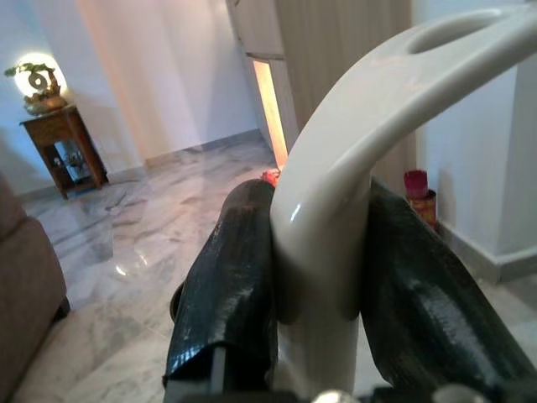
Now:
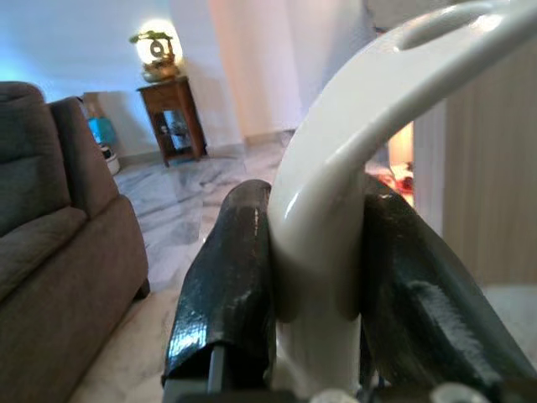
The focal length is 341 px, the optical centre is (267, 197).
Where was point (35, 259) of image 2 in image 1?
out of view
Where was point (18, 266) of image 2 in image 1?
out of view
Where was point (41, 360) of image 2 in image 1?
out of view
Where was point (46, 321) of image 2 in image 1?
out of view
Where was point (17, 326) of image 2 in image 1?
out of view
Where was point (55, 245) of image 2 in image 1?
out of view
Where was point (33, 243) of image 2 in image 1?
out of view
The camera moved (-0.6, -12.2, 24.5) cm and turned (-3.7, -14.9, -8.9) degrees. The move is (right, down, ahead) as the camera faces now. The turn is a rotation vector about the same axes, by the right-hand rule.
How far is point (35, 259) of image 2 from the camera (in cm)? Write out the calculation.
Match in image 1: out of view, so can't triangulate
Estimated depth ≈ 89.2 cm
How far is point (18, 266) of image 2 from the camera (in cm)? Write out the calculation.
Match in image 1: out of view, so can't triangulate
Estimated depth ≈ 85.4 cm
